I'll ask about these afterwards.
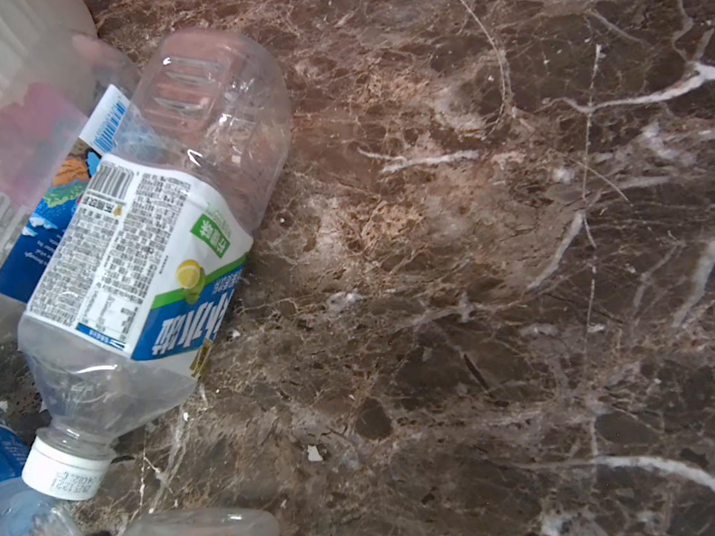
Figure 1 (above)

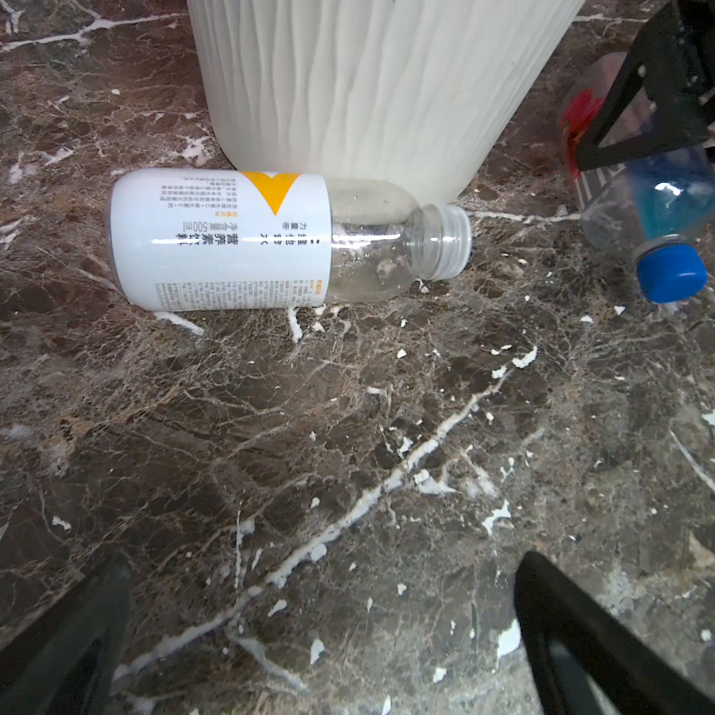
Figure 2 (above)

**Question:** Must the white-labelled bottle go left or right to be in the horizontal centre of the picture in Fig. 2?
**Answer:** right

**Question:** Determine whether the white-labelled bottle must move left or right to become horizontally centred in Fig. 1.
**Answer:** right

